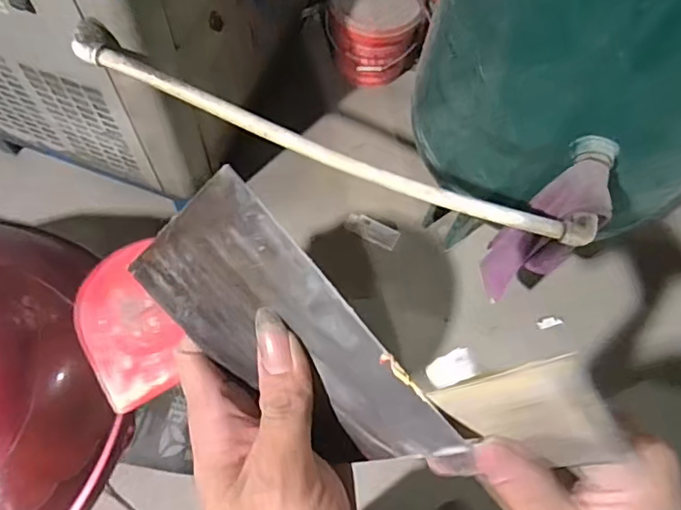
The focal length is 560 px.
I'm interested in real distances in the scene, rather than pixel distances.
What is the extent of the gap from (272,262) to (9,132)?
5.021ft

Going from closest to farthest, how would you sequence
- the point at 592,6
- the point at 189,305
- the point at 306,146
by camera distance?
the point at 189,305
the point at 592,6
the point at 306,146

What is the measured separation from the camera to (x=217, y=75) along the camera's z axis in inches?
49.36

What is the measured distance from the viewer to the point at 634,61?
2.532ft

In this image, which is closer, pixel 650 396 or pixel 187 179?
pixel 187 179

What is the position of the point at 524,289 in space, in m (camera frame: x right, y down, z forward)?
(0.512, 0.097, 1.572)

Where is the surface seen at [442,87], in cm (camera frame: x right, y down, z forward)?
(19.8, -32.3, 108.9)

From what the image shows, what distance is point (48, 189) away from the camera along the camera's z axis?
5.369ft

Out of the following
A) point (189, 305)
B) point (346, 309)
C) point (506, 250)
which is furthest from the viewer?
point (506, 250)

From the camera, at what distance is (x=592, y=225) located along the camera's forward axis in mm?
862

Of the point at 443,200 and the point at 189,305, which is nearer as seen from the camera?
the point at 189,305

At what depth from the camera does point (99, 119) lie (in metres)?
1.24

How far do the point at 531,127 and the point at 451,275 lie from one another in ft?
2.05

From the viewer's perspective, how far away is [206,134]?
52.97 inches

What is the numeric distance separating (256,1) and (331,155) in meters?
0.68

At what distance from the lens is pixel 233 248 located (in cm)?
22.9

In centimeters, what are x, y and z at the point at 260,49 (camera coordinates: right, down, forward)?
(-21.0, -53.7, 147.7)

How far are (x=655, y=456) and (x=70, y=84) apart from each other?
120.5 cm

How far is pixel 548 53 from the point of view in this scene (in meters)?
0.84

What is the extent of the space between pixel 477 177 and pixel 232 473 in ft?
3.35

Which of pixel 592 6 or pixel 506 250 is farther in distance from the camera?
pixel 506 250

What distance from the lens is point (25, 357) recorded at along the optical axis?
0.50 m

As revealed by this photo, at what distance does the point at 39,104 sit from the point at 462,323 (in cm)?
114.6
